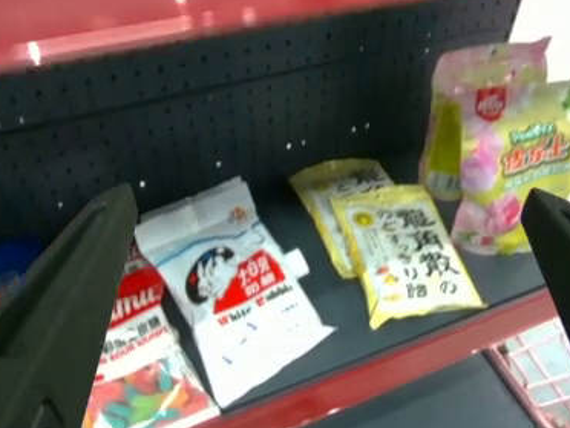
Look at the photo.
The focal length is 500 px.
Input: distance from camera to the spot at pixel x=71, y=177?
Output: Maybe 589 millimetres.
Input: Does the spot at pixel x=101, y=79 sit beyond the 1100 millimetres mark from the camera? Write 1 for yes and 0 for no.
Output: 0
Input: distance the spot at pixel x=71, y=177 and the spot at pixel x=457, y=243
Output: Around 475 millimetres, point to point.
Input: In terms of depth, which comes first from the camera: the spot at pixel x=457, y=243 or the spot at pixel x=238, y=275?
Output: The closer one is the spot at pixel x=238, y=275.
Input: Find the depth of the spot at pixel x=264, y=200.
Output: Approximately 680 millimetres.
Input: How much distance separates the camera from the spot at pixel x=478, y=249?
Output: Depth: 615 millimetres.
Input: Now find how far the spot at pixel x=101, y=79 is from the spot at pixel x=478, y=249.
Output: Around 477 millimetres, point to point.
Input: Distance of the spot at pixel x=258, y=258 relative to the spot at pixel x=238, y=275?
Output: Roughly 29 millimetres in a straight line.
